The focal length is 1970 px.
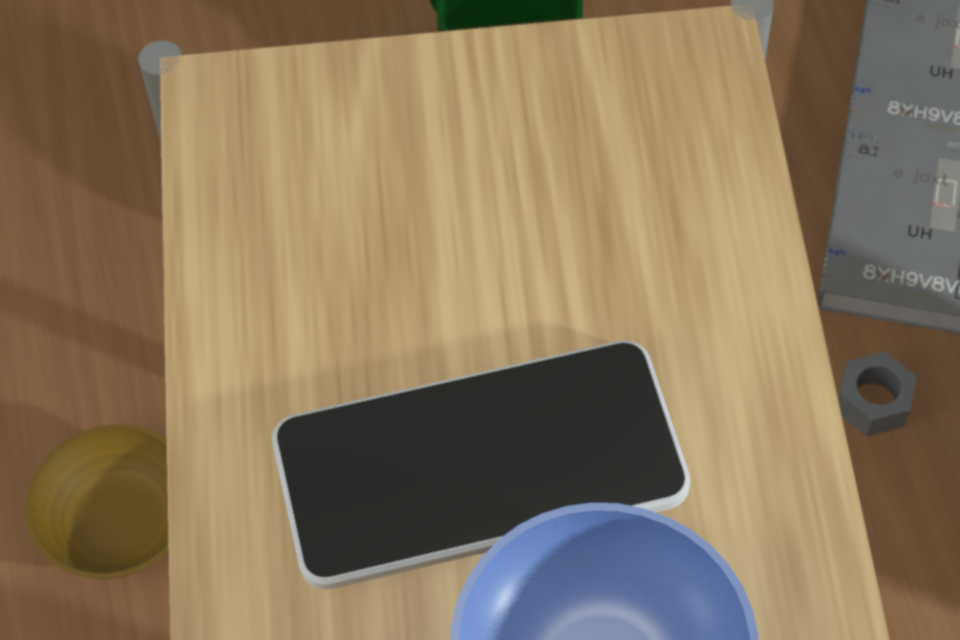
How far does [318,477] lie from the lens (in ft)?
2.423

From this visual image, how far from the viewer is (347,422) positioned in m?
0.750

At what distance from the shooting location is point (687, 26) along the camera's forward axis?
2.804ft

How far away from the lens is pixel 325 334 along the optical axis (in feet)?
2.558

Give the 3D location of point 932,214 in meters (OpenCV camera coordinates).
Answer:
(0.264, -0.062, 1.147)

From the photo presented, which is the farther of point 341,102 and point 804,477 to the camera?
point 341,102

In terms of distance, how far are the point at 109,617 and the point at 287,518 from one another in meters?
0.347

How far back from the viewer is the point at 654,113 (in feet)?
2.727

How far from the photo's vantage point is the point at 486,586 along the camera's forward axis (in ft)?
2.296

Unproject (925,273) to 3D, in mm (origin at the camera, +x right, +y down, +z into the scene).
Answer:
(255, -27, 1127)

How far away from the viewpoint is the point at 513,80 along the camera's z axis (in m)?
0.842

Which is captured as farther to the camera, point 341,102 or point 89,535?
point 89,535

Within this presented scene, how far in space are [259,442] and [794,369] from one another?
210 millimetres

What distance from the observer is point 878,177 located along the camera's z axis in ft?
3.810

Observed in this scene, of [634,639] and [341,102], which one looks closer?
[634,639]

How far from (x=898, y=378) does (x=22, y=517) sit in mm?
490

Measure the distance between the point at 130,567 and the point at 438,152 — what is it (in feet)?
1.143

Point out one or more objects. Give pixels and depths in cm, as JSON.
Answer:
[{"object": "bowl", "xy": [102, 502], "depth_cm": 108.2}, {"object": "phone", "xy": [473, 461], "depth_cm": 74.1}]
